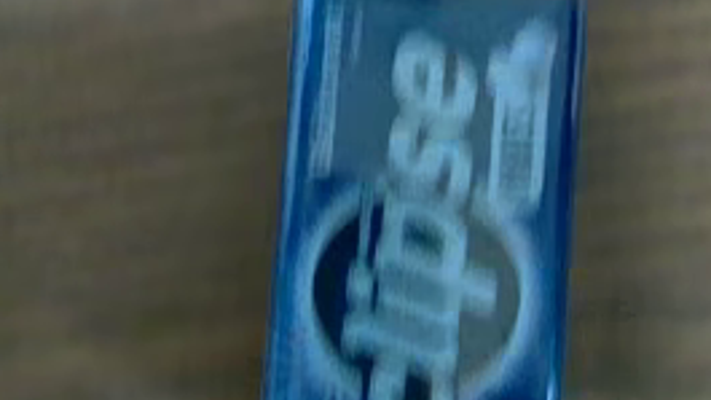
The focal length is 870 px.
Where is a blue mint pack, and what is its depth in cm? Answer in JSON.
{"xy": [433, 92], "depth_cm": 11.2}
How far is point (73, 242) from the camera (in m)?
0.133
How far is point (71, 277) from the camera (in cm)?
13.3
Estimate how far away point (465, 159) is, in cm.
11.2
